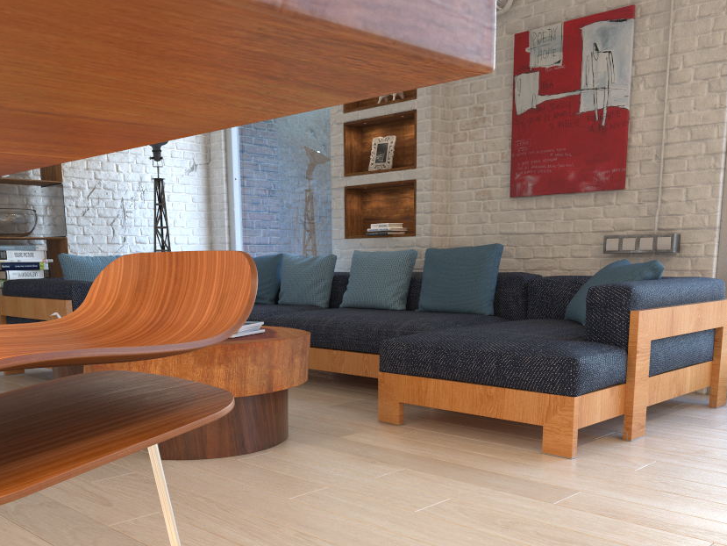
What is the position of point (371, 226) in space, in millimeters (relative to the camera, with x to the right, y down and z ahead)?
(55, -319, 5616)

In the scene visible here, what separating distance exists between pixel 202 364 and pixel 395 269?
2.28m

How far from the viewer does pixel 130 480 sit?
2574mm

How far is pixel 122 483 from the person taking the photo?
100 inches

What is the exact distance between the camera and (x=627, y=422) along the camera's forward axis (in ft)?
10.2

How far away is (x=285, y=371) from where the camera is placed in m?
2.99

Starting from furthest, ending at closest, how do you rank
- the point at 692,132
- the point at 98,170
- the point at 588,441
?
the point at 98,170, the point at 692,132, the point at 588,441

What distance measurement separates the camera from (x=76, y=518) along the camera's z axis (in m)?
2.18

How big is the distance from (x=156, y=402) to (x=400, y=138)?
4952mm

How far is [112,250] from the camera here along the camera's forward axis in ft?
21.5

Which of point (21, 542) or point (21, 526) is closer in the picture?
point (21, 542)

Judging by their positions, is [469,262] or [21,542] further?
[469,262]

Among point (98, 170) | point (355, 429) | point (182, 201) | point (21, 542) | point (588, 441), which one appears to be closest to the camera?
point (21, 542)

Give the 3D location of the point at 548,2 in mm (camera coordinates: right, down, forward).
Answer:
(1074, -1546, 4822)

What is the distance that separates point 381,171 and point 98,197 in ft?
8.17

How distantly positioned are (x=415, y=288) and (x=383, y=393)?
1.53m

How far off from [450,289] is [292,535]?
268cm

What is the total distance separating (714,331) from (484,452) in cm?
155

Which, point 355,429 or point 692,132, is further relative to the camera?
point 692,132

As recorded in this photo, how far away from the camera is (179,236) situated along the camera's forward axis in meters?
7.01

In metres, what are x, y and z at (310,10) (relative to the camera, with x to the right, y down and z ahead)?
(-0.02, -0.10, 0.31)

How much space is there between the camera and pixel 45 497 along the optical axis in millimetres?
2387

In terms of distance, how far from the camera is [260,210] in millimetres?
6896
